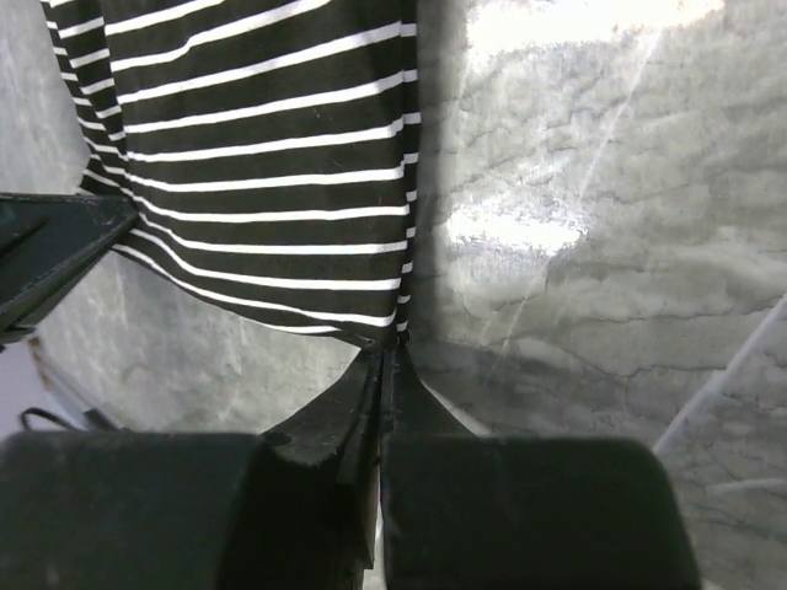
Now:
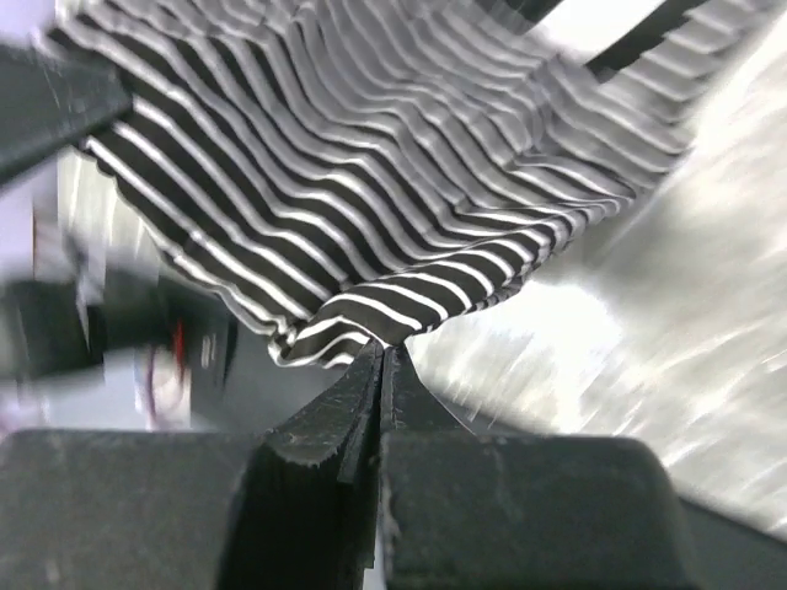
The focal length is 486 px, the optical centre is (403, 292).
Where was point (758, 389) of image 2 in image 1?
out of view
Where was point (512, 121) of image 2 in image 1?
hidden
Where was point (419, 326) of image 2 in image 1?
moved
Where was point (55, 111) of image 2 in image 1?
moved
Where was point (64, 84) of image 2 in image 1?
moved
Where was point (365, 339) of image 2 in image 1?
moved
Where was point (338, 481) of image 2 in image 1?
on the gripper
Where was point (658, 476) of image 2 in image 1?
on the gripper
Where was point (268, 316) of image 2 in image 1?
moved
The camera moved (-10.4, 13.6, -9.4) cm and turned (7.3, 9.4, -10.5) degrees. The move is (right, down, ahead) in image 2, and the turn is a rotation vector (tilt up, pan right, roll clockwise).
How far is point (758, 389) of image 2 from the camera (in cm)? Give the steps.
Same point in image 1: out of view, so can't triangulate
Depth ≈ 20.6 cm
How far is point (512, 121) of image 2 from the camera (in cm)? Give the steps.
Same point in image 1: hidden, so can't triangulate
Depth ≈ 20.2 cm
